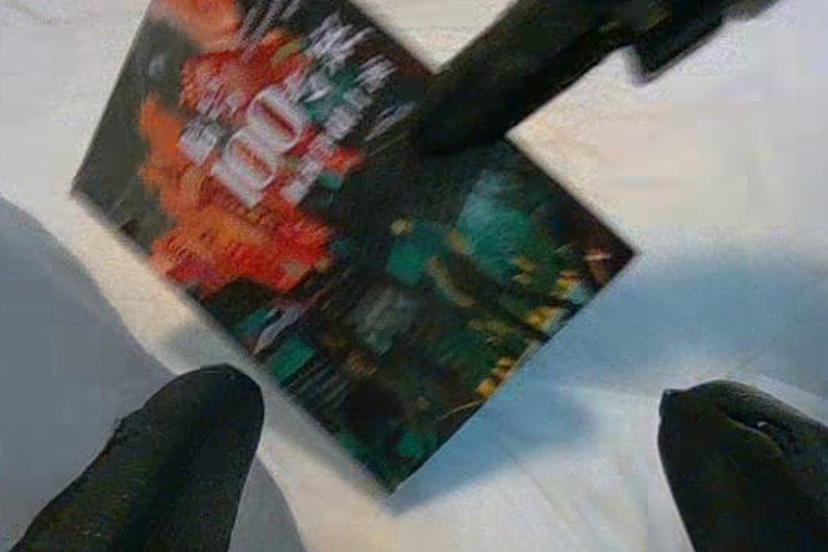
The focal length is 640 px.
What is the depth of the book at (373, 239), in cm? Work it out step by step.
Actual size ≈ 19.6 cm
Edge pixels: (143, 22), (513, 372)
Apparent size = √((513 − 143)² + (372 − 22)²) = 509 px
Distance from the camera = focal length × actual size ÷ apparent size = 640 × 19.6 ÷ 509 = 24.6 cm
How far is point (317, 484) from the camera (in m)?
0.317
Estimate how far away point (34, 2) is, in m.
0.813
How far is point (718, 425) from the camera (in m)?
0.086
